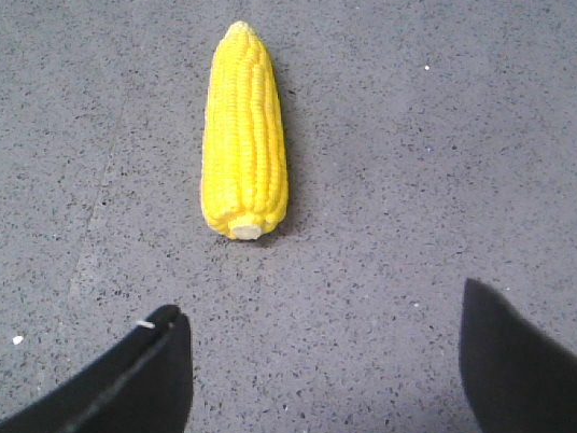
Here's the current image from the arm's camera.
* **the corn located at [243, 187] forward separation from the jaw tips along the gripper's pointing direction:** 0.181 metres
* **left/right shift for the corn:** left by 0.046 metres
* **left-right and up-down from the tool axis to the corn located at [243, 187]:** left by 0.046 metres; down by 0.030 metres
